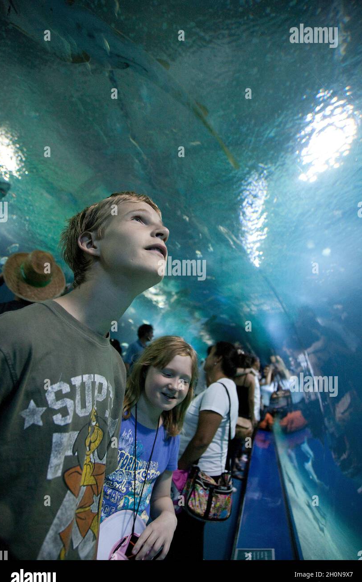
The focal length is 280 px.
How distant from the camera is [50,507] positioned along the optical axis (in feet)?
2.75

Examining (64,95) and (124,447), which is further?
(64,95)

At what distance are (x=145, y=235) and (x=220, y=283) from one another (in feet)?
24.8

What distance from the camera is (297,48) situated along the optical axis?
308cm

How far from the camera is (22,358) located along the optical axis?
0.82m

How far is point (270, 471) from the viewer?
641cm

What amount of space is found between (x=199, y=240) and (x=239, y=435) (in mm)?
4524

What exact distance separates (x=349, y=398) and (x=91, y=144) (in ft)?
19.3

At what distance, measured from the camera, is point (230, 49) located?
10.7 ft

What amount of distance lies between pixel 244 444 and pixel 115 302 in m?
5.94

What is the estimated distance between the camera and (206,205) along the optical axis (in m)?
5.96

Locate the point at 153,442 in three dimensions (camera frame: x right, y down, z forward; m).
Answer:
(-0.17, 0.92, 1.73)

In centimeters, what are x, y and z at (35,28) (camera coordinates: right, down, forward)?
(-182, -328, 355)

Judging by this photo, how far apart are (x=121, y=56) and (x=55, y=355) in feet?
14.2

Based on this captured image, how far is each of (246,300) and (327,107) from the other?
592cm

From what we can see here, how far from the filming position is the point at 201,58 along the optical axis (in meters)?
3.46

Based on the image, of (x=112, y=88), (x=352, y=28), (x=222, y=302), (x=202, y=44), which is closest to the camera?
(x=352, y=28)

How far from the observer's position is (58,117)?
16.1 feet

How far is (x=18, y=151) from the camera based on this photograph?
20.0 feet

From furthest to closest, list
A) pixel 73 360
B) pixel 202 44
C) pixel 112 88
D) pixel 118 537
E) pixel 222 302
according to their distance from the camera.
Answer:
pixel 222 302
pixel 112 88
pixel 202 44
pixel 118 537
pixel 73 360

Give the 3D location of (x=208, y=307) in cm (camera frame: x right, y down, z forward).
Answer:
(113, 67, 1151)

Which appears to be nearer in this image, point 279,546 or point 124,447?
point 124,447

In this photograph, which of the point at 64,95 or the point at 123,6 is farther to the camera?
the point at 64,95
